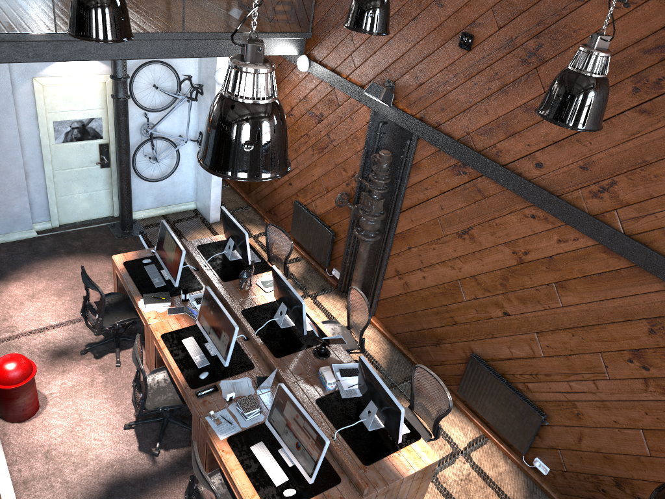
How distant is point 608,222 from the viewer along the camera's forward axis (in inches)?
191

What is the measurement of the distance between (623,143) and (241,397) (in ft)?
13.1

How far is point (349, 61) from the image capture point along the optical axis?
23.4 feet

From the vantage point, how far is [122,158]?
8096 millimetres

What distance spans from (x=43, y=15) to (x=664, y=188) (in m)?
5.90

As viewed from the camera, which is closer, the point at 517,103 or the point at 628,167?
the point at 628,167

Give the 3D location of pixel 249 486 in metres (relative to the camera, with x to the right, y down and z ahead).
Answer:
(-0.68, 1.93, 4.70)

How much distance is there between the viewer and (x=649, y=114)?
173 inches

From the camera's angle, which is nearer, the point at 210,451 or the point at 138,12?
the point at 210,451

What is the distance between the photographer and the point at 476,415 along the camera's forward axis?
6610 millimetres

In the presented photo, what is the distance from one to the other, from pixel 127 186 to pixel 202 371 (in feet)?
12.6

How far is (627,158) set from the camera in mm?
4612

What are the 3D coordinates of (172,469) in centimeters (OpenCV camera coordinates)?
(-154, 211, 554)

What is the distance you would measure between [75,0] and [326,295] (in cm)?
520

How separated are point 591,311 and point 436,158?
2.25 meters

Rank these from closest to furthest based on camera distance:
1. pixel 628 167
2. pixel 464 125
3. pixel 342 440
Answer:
pixel 628 167, pixel 342 440, pixel 464 125

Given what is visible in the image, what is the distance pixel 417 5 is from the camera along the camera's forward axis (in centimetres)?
606

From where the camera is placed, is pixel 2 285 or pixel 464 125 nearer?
pixel 464 125

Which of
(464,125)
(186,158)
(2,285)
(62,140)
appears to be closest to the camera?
(464,125)

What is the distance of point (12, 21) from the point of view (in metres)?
5.62

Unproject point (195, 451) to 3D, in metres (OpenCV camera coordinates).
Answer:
(-1.07, 1.59, 4.52)

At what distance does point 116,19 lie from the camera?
13.0 feet

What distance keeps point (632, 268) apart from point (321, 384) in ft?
9.91
